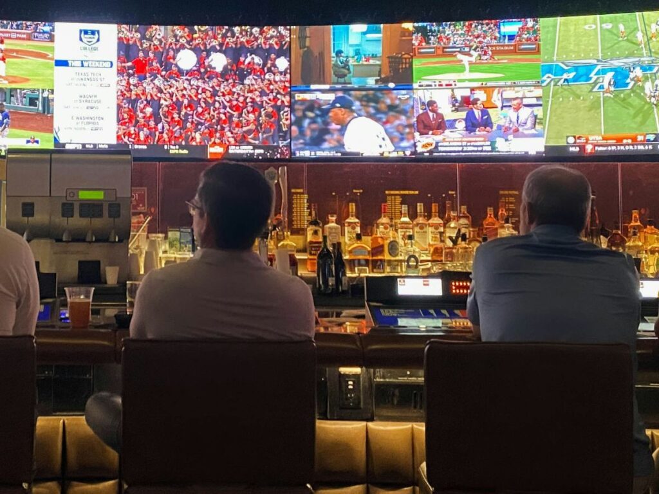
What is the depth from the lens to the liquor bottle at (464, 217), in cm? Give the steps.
Opposite edges: (464, 205), (464, 231)
True size parallel to the image plane ≈ 15.3 cm
Size in the image = 231 − 205 = 26 px
Focal length ≈ 720 px
Distance from the camera = focal length × true size / size in the image = 720 × 15.3 / 26 = 423.7 cm
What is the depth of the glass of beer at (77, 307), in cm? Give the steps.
Opposite edges: (79, 286), (79, 328)
True size parallel to the image plane ≈ 13.0 cm
Size in the image = 328 − 286 = 42 px
Distance from the camera = focal length × true size / size in the image = 720 × 13.0 / 42 = 222.9 cm
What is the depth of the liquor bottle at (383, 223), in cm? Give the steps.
Opposite edges: (384, 203), (384, 238)
True size parallel to the image plane ≈ 20.5 cm
Size in the image = 238 − 203 = 35 px
Distance from the camera = focal length × true size / size in the image = 720 × 20.5 / 35 = 421.7 cm
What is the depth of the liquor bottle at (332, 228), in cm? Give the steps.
Opposite edges: (330, 214), (334, 243)
True size parallel to the image plane ≈ 17.0 cm
Size in the image = √((334 − 330)² + (243 − 214)²) = 29 px
Distance from the camera = focal length × true size / size in the image = 720 × 17.0 / 29 = 422.1 cm
